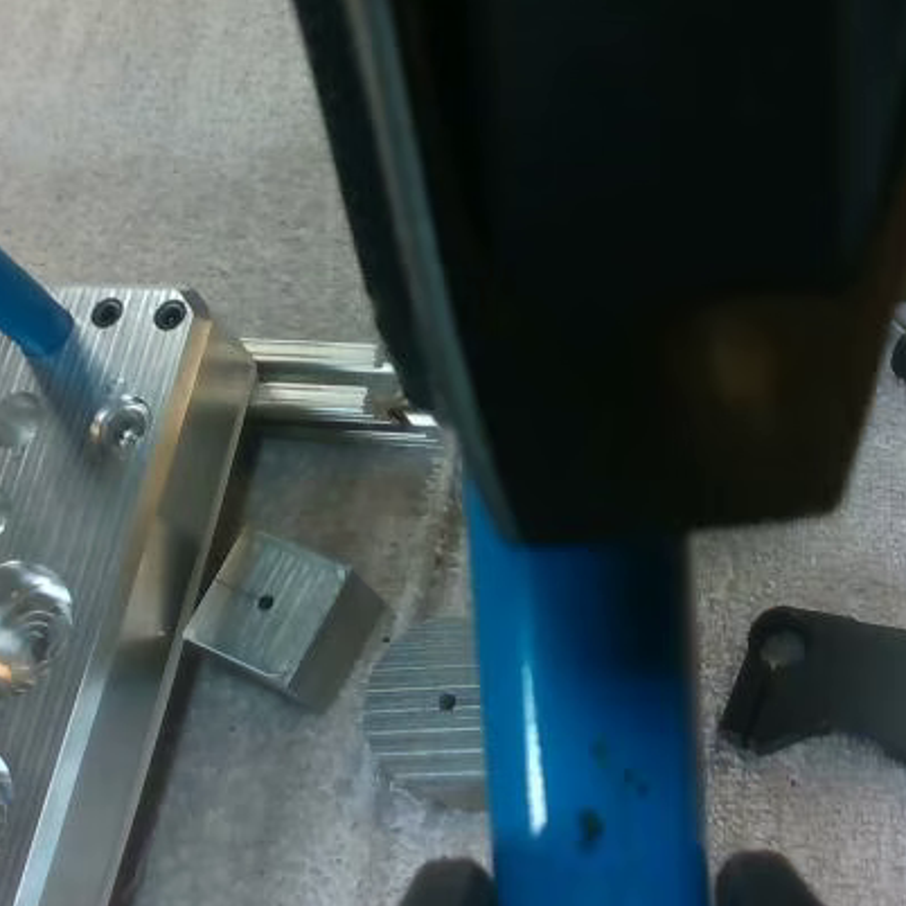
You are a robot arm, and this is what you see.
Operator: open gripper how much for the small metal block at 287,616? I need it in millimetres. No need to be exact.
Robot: 47
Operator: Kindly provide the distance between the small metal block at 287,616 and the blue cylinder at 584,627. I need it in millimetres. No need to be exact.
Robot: 322
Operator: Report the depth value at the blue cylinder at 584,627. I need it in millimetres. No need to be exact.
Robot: 86
